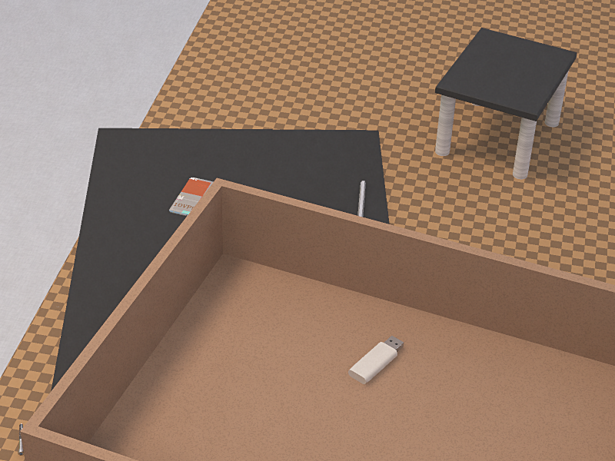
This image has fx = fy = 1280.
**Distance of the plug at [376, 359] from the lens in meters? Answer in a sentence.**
It's roughly 0.984 metres from the lens.

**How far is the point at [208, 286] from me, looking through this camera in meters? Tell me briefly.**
Roughly 1.055 metres from the viewpoint.

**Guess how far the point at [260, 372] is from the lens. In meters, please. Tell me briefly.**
Approximately 0.981 metres.

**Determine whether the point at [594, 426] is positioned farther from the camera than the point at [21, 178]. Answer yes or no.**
No.

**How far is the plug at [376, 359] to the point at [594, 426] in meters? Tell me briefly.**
Estimated: 0.169 metres.

